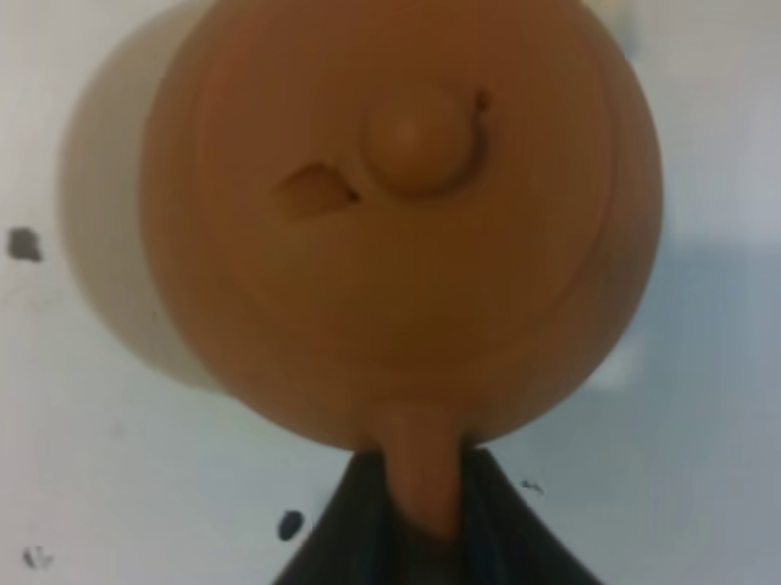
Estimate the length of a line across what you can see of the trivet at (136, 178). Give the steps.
Actual span ≈ 8.6 cm
Endpoints: (132, 33), (141, 359)
Apparent span = √((141 - 132)² + (359 - 33)²) = 326 px
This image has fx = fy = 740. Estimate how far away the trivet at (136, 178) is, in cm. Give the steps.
Distance = focal length · actual span / apparent span = 740 · 8.6 / 326 = 19.5 cm
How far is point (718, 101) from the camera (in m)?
0.220
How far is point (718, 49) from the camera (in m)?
0.218
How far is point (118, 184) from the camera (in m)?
0.196
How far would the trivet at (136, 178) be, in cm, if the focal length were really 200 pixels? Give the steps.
Distance = focal length · actual span / apparent span = 200 · 8.6 / 326 = 5.3 cm
